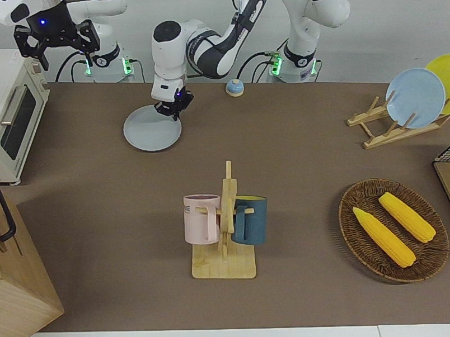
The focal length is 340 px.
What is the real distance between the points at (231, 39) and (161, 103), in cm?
31.1
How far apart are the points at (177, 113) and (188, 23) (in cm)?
31.6
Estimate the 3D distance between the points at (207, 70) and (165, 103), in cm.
21.7
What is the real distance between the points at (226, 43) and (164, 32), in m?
0.156
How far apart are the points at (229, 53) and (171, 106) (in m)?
0.272
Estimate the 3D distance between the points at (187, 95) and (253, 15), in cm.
33.1
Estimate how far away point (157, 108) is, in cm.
104.6
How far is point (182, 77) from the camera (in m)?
0.942
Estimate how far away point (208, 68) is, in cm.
86.6
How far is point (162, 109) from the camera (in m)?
1.053
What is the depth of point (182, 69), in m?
0.921
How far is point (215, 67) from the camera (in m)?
0.861
